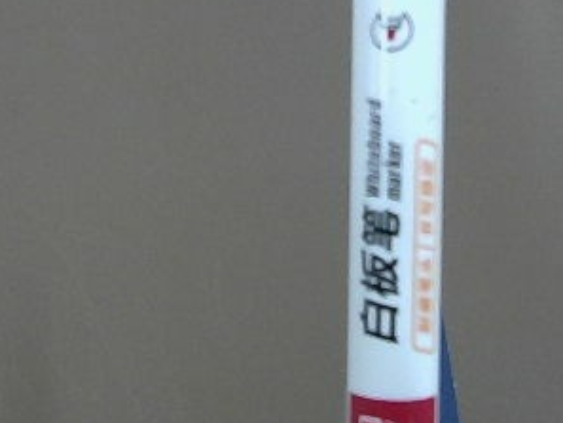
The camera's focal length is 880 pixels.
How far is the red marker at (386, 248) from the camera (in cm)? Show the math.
Physical size ≈ 1.2 cm
Endpoints: (348, 248), (439, 249)
Size in pixels = √((439 - 348)² + (249 - 248)²) = 91 px
Depth = focal length × physical size / size in pixels = 880 × 1.2 / 91 = 11.6 cm
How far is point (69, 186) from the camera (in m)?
0.313
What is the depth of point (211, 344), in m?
0.313
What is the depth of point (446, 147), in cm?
31.1
